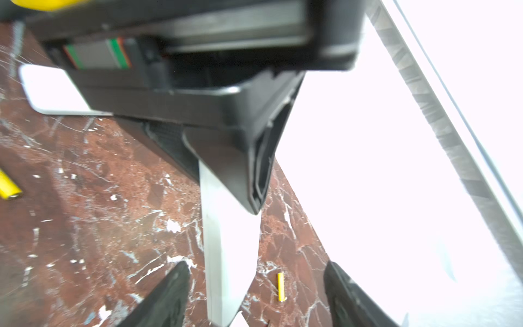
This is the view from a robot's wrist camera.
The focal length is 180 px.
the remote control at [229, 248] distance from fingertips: 1.8 centimetres
